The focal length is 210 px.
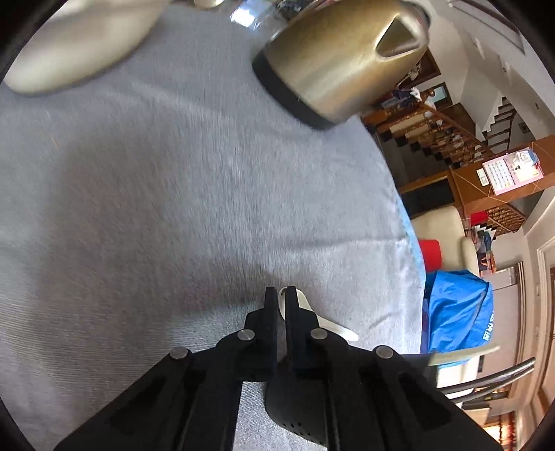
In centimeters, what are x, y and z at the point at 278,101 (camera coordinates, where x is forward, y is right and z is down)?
(22.0, 0.2, -16.4)

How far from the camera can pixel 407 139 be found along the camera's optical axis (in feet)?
8.007

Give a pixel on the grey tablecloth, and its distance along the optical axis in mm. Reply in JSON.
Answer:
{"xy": [173, 208], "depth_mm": 120}

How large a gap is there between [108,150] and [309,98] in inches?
8.10

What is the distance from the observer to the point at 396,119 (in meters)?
2.178

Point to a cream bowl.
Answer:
(75,45)

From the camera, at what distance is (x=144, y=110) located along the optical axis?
0.374ft

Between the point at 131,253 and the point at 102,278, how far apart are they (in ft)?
0.074

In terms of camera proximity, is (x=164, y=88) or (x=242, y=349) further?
(x=164, y=88)

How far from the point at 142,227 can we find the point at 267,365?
97 mm

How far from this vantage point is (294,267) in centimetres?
17.2

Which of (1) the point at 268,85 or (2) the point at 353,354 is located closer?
(2) the point at 353,354

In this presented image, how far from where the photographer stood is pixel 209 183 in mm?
140

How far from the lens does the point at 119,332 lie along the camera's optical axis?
0.081 metres

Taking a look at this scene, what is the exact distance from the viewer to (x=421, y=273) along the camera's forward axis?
1.320ft

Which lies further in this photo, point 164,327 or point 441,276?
point 441,276

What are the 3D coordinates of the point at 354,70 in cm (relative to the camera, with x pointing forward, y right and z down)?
(16.2, 8.2, -17.7)

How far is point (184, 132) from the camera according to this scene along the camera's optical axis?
0.134m

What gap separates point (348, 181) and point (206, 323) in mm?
249
